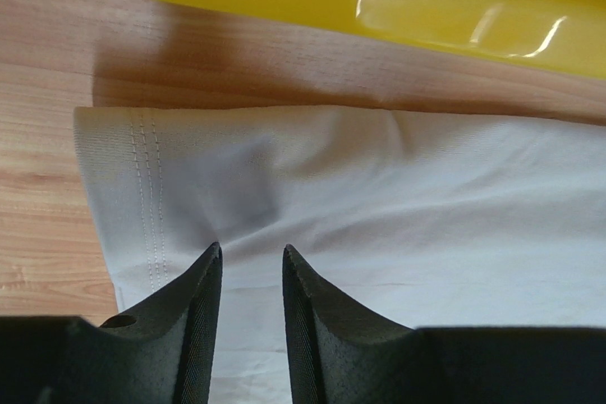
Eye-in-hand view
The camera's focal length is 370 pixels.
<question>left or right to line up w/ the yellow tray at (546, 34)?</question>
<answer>Right</answer>
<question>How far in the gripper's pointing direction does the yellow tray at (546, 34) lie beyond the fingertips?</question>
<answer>About 5 centimetres</answer>
